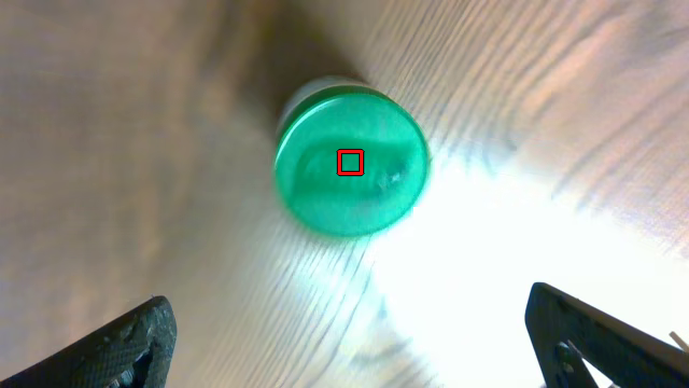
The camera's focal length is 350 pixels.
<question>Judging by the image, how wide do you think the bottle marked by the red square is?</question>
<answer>Roughly 2.6 in.</answer>
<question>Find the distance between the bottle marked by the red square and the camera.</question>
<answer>The depth is 5.8 in.</answer>
